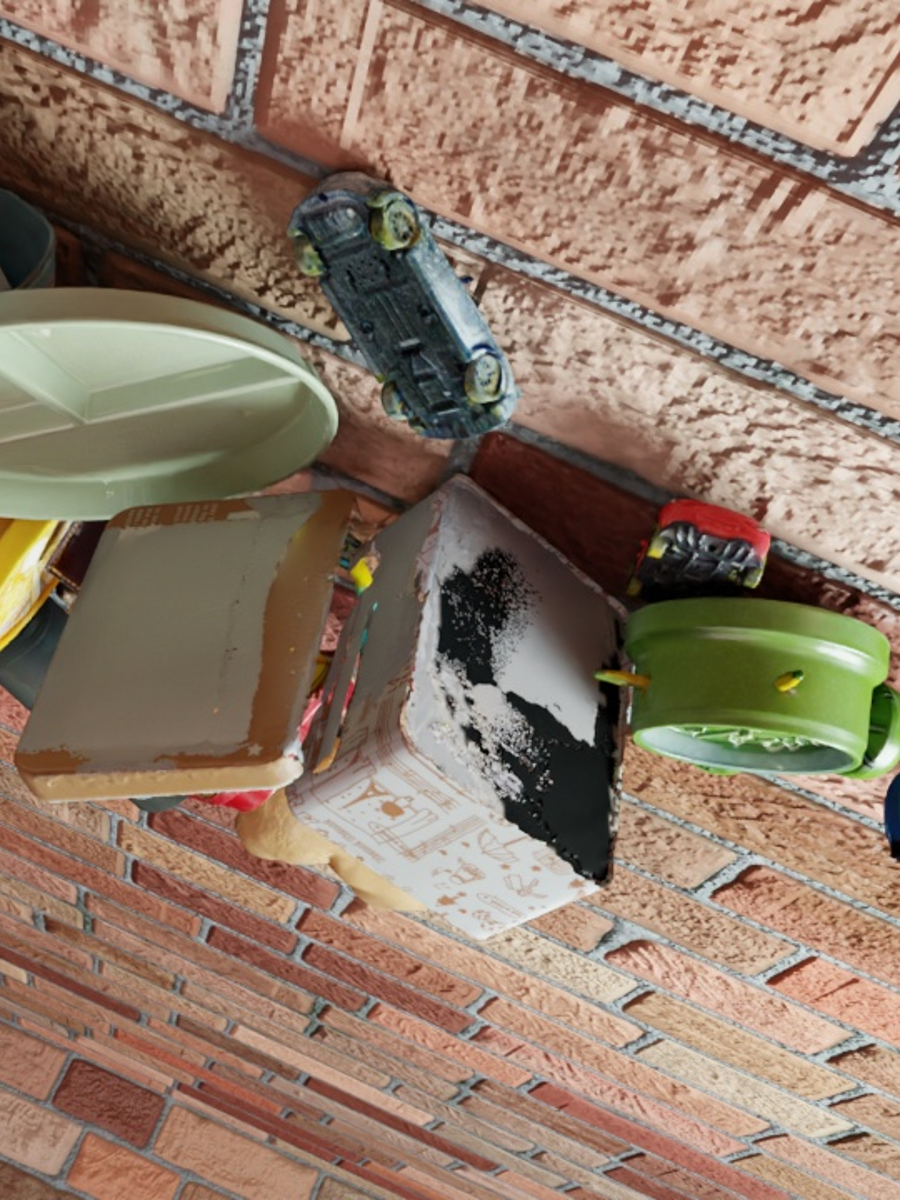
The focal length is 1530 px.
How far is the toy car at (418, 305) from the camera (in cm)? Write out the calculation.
Opposite edges: (324, 179), (479, 437)
Physical span: about 11.9 cm
Span in pixels = sqrt((479 - 324)^2 + (437 - 179)^2) = 301 px
Distance from the camera = focal length * physical span / span in pixels = 1530 * 11.9 / 301 = 60.5 cm
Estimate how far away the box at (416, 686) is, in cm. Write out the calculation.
Opposite edges: (20, 737), (627, 737)
Physical span: about 27.6 cm
Span in pixels = 627 - 20 = 607 px
Distance from the camera = focal length * physical span / span in pixels = 1530 * 27.6 / 607 = 69.6 cm
